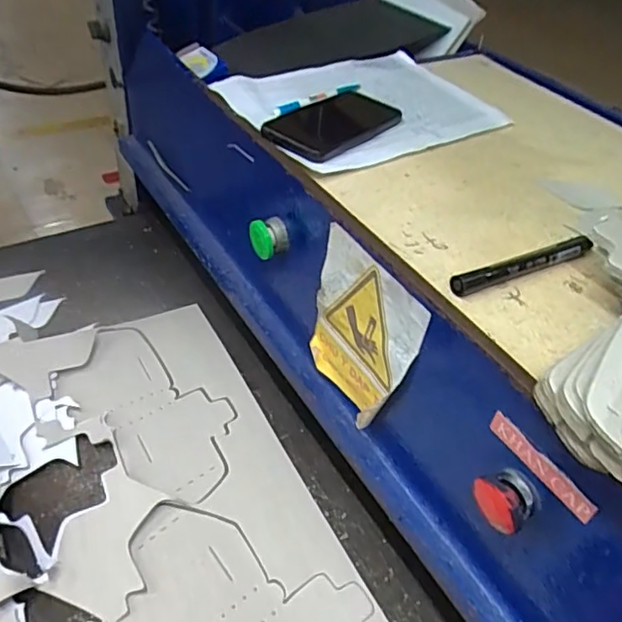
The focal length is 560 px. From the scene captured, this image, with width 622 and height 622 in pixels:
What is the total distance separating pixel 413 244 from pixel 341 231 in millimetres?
60

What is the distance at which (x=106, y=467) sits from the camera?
0.638m

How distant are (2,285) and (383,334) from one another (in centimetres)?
62.5

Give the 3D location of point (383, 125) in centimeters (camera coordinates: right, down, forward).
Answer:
(8.0, -20.3, 61.7)

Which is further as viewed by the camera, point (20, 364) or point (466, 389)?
point (20, 364)

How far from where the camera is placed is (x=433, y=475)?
0.466 meters

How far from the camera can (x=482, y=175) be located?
56.6cm

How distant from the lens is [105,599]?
531mm

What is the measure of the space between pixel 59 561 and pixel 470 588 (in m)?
0.386

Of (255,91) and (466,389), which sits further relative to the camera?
(255,91)

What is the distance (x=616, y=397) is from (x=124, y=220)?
869mm

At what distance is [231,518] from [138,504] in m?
0.099

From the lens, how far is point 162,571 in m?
0.559

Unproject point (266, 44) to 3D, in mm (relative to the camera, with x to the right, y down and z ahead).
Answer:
(-68, -401, 851)

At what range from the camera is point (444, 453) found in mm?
445

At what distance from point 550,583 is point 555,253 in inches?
9.62

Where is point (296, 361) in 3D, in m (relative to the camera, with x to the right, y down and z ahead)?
(-0.016, 0.054, 0.606)

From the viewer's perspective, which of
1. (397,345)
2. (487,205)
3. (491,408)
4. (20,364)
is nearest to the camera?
(491,408)

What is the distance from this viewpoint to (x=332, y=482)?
652 mm

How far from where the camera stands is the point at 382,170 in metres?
0.551

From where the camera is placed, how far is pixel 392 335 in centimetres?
45.3

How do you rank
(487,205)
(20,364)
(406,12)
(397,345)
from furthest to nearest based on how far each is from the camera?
(406,12) → (20,364) → (487,205) → (397,345)

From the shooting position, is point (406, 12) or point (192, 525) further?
point (406, 12)
